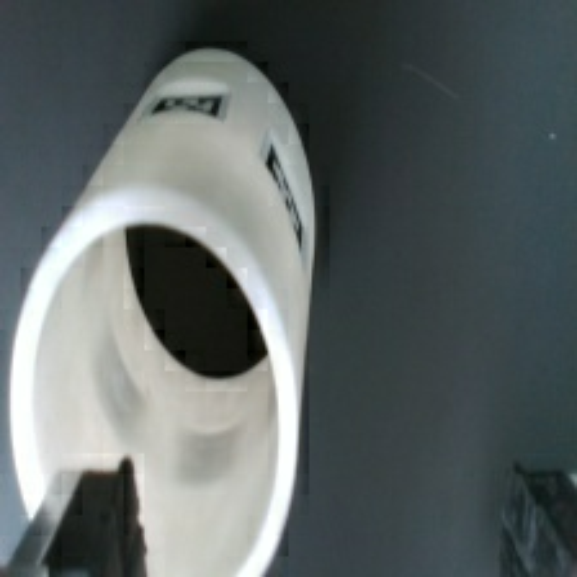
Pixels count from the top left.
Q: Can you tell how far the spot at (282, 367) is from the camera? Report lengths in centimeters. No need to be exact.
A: 9
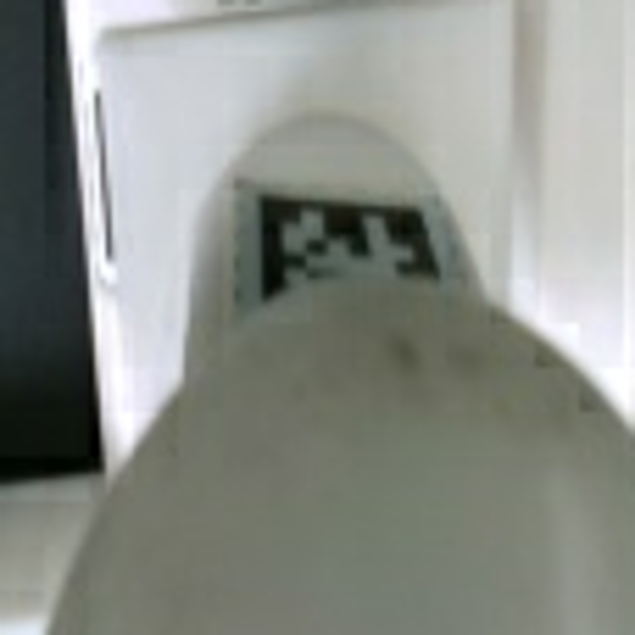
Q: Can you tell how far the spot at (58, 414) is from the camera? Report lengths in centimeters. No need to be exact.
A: 19
